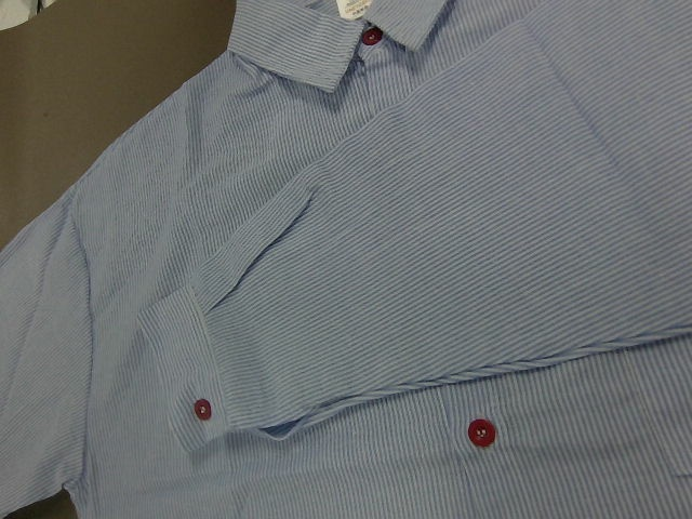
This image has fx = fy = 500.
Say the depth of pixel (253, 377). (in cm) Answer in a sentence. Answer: Its depth is about 29.7 cm.
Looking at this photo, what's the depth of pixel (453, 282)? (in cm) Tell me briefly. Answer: Looks like 26.3 cm.
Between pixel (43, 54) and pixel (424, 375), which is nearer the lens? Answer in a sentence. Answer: It looks like pixel (424, 375) is nearer.
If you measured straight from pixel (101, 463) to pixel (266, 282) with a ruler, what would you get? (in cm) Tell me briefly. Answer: Around 17.2 cm.
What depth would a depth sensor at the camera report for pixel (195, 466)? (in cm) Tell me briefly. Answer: 30.6 cm, roughly.
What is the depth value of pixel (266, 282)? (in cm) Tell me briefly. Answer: 31.0 cm from the camera.
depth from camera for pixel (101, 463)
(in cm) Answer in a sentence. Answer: I'd estimate 33.7 cm.
